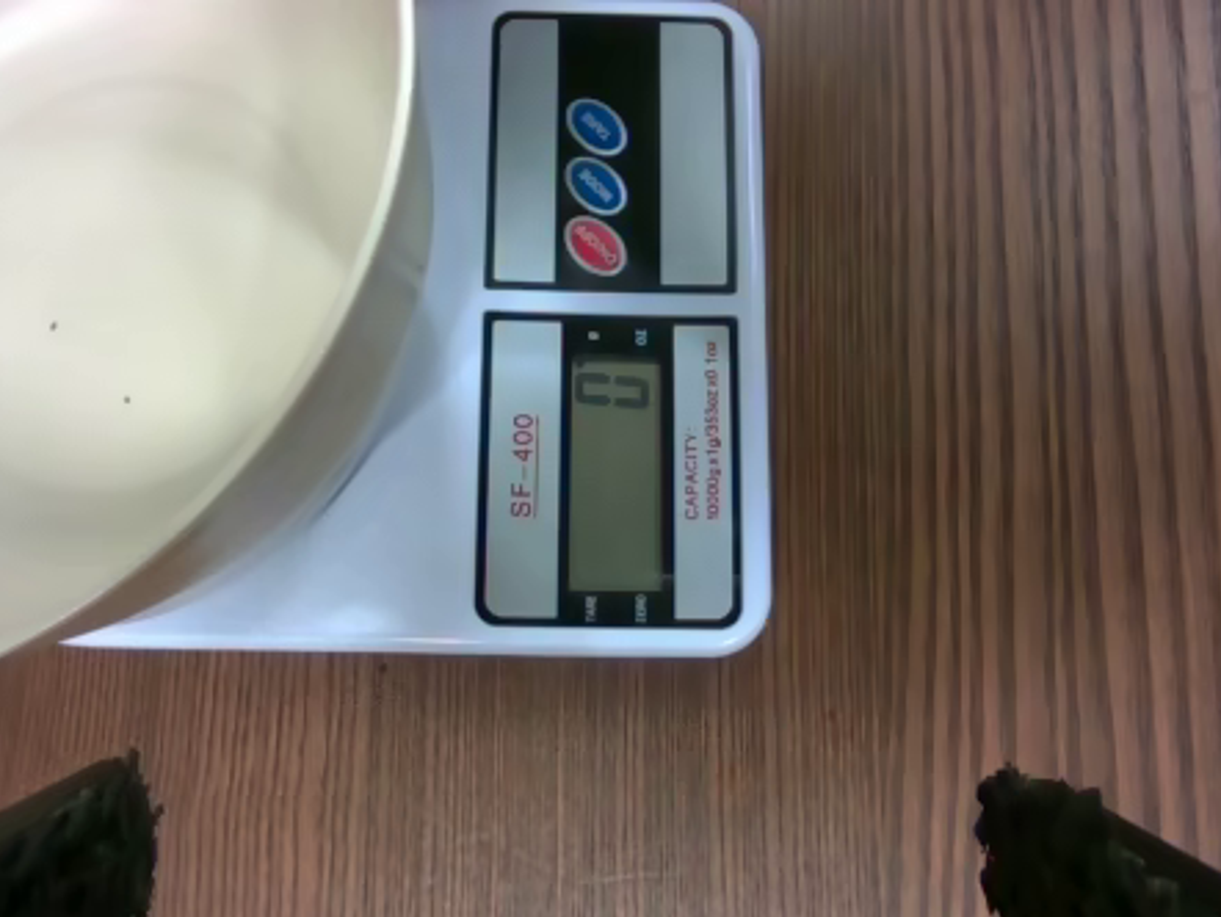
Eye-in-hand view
Jaw opening for the display, in inches? Digits only.
0.8

What size is the display along its longest edge, in inches? Digits only.
2.0

Estimate depth: the display. Answer in inches. Digits only.
7.7

